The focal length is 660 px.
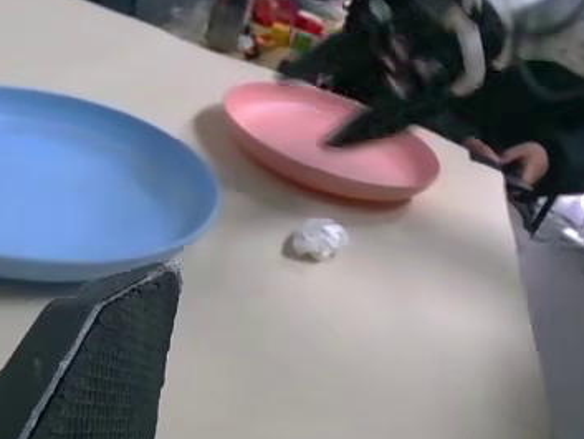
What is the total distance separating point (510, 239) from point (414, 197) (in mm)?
88

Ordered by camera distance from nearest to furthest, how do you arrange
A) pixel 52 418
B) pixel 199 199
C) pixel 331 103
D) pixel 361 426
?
pixel 52 418
pixel 361 426
pixel 199 199
pixel 331 103

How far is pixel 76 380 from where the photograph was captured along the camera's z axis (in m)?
0.07

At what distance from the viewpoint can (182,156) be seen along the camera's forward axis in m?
0.43

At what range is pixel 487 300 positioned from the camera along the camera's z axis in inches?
17.12

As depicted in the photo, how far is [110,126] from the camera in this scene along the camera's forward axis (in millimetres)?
447

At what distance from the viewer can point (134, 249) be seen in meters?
0.35

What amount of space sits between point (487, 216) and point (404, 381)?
27.2 centimetres

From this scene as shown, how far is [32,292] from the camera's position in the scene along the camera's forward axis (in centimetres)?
30.5

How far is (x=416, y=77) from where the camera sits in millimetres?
385

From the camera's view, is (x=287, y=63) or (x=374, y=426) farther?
(x=287, y=63)

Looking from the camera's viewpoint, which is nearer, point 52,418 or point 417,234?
point 52,418

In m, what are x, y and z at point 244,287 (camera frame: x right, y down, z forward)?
(-0.026, 0.038, 0.364)

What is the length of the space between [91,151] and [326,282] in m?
0.17

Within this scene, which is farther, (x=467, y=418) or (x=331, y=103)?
(x=331, y=103)

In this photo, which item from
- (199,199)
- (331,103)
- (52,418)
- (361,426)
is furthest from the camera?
(331,103)

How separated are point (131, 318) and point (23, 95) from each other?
15.48 inches

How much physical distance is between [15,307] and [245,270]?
12.6 centimetres

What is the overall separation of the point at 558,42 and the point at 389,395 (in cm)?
25.7

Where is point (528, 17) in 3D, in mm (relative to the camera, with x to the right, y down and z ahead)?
(151, -129, 407)

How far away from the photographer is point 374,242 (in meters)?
0.46

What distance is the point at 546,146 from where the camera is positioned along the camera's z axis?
0.97 meters

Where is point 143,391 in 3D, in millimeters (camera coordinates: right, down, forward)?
(-20, 23, 89)
